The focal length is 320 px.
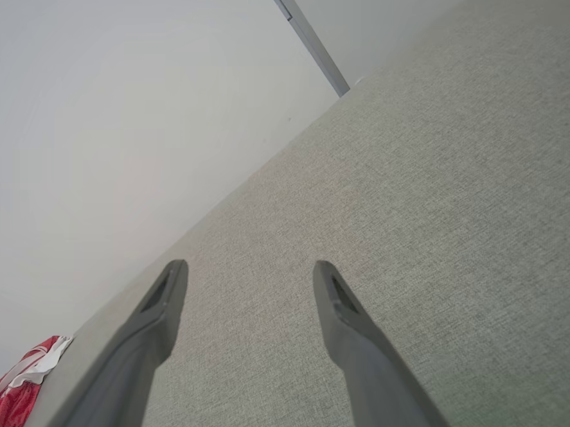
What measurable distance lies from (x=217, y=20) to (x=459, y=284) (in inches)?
21.66

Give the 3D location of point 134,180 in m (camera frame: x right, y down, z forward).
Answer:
(-0.313, -0.069, 0.627)

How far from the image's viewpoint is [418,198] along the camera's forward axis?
0.709 ft

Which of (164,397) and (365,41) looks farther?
(365,41)

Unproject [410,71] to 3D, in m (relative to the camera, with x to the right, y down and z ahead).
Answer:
(0.127, -0.145, 0.338)

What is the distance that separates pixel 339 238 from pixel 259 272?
7.5 cm

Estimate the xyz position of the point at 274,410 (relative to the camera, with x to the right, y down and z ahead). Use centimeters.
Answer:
(-0.6, 11.5, 18.3)

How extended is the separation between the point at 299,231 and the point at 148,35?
0.466 m

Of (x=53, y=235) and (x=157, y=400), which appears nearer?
(x=157, y=400)

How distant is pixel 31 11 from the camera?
44.1cm

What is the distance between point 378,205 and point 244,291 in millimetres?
125

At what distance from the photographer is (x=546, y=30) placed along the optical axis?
0.253 meters

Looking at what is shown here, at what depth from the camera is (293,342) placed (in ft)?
0.667

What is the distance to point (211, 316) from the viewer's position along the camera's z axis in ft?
0.878

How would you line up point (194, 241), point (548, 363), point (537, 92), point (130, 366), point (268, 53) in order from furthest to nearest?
point (268, 53) > point (194, 241) > point (537, 92) > point (548, 363) > point (130, 366)

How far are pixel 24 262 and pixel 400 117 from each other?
0.788 meters

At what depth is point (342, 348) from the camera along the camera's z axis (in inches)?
3.17

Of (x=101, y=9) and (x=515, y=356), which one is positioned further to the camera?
(x=101, y=9)

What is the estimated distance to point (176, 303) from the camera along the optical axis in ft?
0.292

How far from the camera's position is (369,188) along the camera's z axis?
0.251 m

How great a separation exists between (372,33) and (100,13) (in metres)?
0.476

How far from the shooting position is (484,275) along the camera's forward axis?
0.163m

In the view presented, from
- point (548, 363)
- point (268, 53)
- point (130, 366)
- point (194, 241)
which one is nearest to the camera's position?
point (130, 366)
